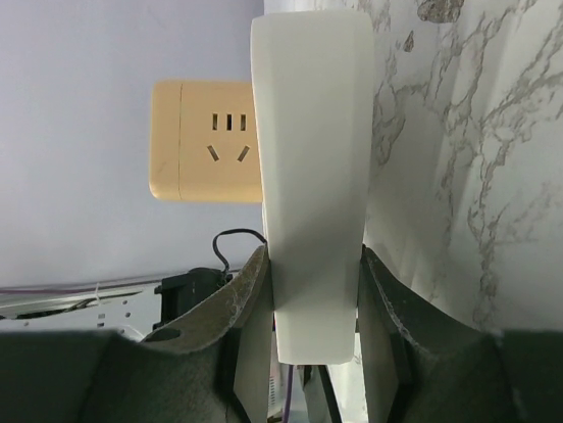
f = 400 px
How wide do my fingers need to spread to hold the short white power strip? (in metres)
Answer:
0.029 m
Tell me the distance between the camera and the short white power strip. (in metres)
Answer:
0.099 m
